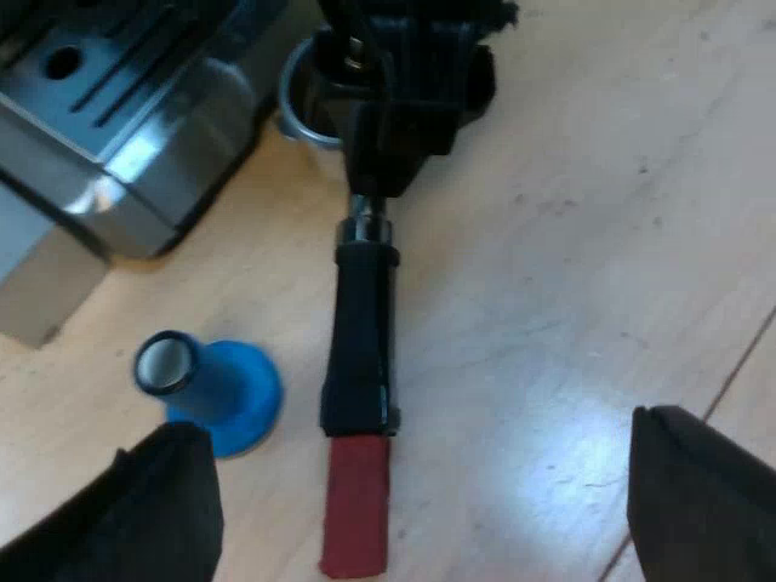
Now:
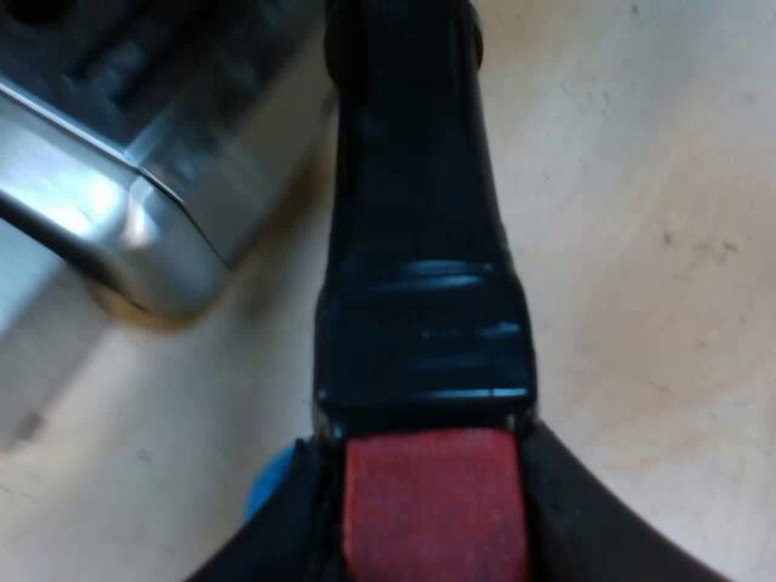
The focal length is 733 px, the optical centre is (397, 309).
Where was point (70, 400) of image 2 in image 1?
[81, 317]
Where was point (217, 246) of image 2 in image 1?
[164, 217]
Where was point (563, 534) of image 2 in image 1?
on the gripper
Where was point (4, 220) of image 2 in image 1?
[30, 200]
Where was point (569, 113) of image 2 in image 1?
hidden
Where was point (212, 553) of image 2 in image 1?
on the gripper
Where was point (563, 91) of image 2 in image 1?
hidden
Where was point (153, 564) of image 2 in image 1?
[119, 421]
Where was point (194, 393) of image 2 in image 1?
[156, 315]
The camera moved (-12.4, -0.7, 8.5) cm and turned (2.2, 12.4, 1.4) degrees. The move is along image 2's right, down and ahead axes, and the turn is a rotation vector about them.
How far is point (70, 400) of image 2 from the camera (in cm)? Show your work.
Match in image 1: (81, 317)
Lens distortion: small
Without the rotation = (81, 317) rotated by (-2.2, -12.4, -1.4) degrees = (-130, 359)
Disparity in x = -130 - 70 = -200 px
Pixels from centre = -130 - 397 = -527 px
Depth = (focal length * move right - pixels from centre * move ahead) / disparity = (733 * (-12.4) - (-527) * 8.5) / (-200) = (-9089.2 - (-4479.5)) / (-200) = -4609.7 / (-200) = 23.0 cm
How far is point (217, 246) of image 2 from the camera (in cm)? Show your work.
Match in image 1: (164, 217)
Lens distortion: small
Without the rotation = (164, 217) rotated by (-2.2, -12.4, -1.4) degrees = (-27, 246)
Disparity in x = -27 - 217 = -244 px
Pixels from centre = -27 - 397 = -424 px
Depth = (focal length * move right - pixels from centre * move ahead) / disparity = (733 * (-12.4) - (-424) * 8.5) / (-244) = (-9089.2 - (-3604)) / (-244) = -5485.2 / (-244) = 22.5 cm
